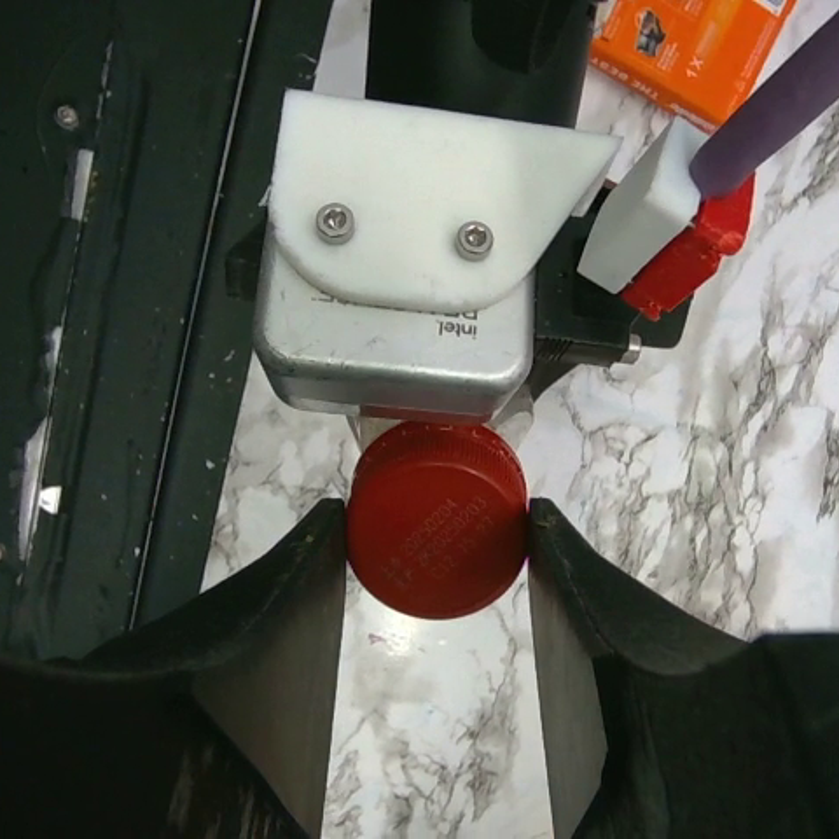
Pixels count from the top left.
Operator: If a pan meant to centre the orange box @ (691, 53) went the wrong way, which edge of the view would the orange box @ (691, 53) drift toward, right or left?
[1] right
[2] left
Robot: 1
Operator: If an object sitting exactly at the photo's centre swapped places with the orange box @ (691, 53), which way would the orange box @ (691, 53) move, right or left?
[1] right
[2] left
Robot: 2
